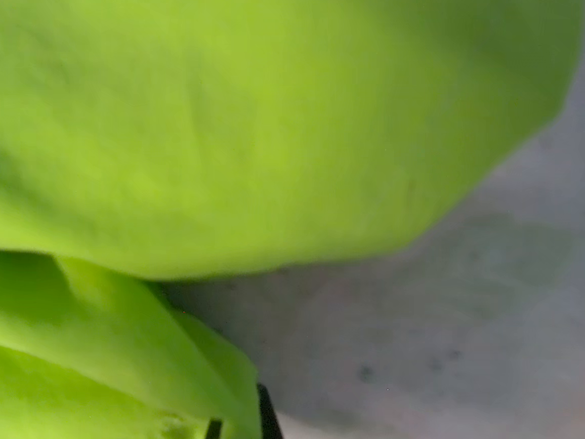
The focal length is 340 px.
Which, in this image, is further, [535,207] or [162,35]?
[535,207]

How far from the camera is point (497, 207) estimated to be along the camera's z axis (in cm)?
10.3

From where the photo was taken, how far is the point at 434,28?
0.089 m

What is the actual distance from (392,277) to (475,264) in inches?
0.88

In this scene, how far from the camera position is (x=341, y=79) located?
0.275 feet

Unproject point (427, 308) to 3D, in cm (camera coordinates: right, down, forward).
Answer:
(3.7, 2.3, 10.6)

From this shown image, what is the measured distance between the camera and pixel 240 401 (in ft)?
0.272

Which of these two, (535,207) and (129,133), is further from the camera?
(535,207)

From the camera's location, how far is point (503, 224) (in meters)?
0.104

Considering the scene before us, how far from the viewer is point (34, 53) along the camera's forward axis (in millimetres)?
65

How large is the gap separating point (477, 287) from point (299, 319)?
5.0cm

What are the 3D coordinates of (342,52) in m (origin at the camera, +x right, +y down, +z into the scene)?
(0.011, -0.037, 0.083)

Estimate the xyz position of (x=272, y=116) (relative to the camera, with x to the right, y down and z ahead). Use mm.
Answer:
(-5, -23, 80)

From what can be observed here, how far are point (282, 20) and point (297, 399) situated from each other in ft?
0.320

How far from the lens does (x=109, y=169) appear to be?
0.071 meters

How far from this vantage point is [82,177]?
2.75 inches

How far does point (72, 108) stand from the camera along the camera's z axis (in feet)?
0.222

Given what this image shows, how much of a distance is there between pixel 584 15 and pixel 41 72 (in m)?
0.131

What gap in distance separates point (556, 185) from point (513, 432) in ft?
0.223

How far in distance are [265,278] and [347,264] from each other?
23 millimetres
